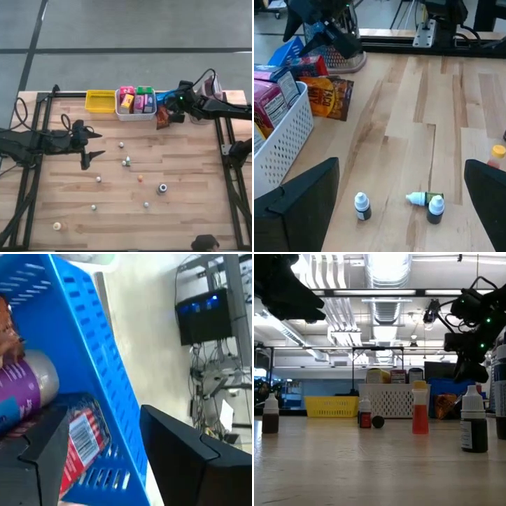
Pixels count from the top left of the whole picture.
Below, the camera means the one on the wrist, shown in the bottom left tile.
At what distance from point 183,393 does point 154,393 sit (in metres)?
0.562

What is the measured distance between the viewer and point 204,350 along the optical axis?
2826 mm

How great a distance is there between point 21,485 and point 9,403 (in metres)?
0.092

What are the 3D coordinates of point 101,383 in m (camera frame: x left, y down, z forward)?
(0.013, 0.002, 0.113)

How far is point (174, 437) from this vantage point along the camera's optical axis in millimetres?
77

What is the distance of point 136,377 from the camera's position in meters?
1.825

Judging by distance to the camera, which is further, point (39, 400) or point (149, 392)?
point (149, 392)

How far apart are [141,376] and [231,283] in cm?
134.4

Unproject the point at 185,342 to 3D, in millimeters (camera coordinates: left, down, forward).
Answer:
(-603, -392, 2499)

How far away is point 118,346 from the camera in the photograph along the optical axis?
1682 mm

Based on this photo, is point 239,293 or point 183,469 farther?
point 239,293

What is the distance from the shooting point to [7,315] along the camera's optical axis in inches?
4.92

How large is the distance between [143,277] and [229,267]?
0.933 metres

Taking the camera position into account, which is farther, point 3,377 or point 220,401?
point 220,401

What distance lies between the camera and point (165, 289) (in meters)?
2.347

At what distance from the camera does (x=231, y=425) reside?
306.8 cm

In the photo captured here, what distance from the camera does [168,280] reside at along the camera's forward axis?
7.931 feet
